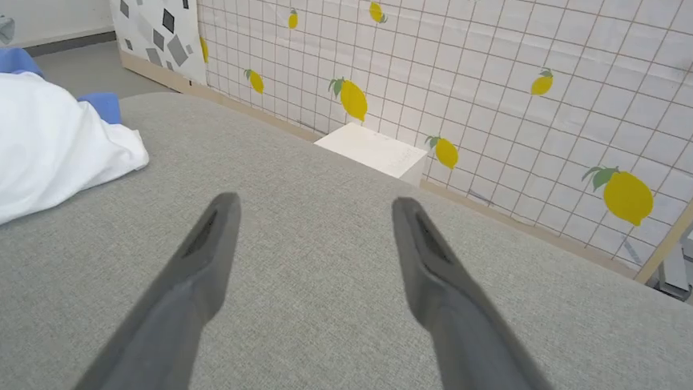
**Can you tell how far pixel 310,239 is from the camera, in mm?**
326mm.

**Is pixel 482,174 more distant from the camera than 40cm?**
Yes

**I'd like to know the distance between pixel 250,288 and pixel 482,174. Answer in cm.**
~72.6cm

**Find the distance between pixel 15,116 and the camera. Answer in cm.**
The depth is 30.2cm.

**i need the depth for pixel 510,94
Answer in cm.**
It's about 78.9cm away.

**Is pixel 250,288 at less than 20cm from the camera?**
No

